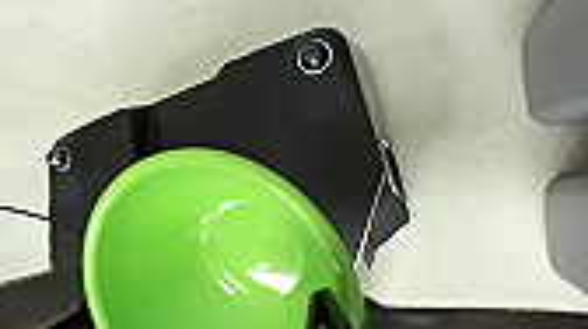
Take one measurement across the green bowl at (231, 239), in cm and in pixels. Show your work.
True size ≈ 12.0 cm
Edges: (85, 239), (337, 239)
Apparent size = 337 − 85 = 252 px
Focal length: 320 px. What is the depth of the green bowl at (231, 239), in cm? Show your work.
Depth = focal length × true size ÷ apparent size = 320 × 12.0 ÷ 252 = 15.2 cm
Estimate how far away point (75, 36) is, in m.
1.02
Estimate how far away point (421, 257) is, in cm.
68.8
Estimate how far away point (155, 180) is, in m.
0.15
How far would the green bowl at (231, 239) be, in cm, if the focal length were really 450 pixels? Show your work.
Depth = focal length × true size ÷ apparent size = 450 × 12.0 ÷ 252 = 21.4 cm
